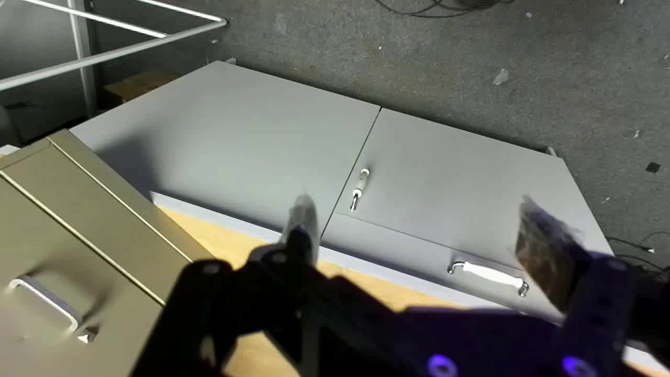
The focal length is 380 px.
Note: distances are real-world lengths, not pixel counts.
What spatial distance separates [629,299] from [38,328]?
0.57 m

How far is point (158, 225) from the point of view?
2.036 feet

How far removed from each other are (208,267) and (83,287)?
512 mm

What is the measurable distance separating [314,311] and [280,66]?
133.8 cm

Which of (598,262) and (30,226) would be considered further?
(30,226)

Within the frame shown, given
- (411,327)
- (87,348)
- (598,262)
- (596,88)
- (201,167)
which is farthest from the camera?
(596,88)

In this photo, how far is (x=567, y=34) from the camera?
3.595 feet

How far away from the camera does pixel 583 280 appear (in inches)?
3.94

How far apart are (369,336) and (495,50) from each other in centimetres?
125.5

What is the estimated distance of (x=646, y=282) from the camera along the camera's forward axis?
115mm

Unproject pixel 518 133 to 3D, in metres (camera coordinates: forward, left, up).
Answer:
(1.256, -0.592, 0.181)

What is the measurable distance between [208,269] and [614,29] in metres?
1.34

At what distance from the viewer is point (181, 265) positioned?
24.02 inches

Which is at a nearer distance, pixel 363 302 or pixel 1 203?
pixel 363 302

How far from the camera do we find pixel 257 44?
132.2 centimetres

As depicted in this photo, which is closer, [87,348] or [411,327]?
[411,327]

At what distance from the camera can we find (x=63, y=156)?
586mm

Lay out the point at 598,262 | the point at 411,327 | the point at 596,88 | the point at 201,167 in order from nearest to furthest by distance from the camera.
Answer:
the point at 411,327 → the point at 598,262 → the point at 201,167 → the point at 596,88

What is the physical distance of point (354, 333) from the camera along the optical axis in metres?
0.08

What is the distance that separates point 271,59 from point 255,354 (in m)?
0.97

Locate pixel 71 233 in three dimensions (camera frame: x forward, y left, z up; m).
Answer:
(0.537, 0.371, -0.062)

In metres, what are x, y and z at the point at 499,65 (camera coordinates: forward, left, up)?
(1.170, -0.492, 0.378)

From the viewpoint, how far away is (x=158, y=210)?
2.074ft
